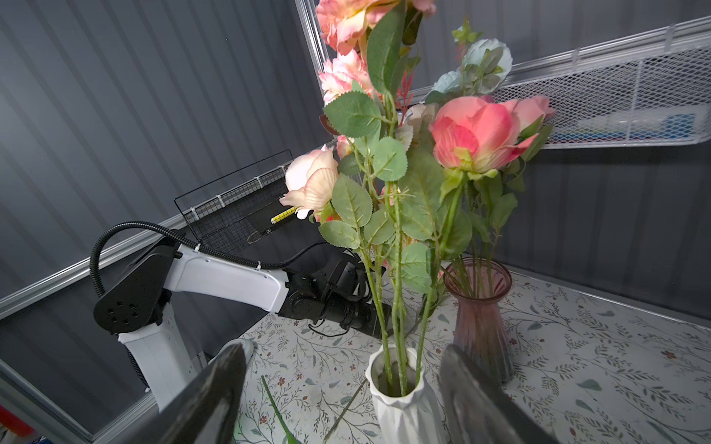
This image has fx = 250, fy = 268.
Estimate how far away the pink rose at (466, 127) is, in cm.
21.4
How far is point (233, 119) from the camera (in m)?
0.730
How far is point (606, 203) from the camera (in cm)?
49.1
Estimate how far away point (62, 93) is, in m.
0.519
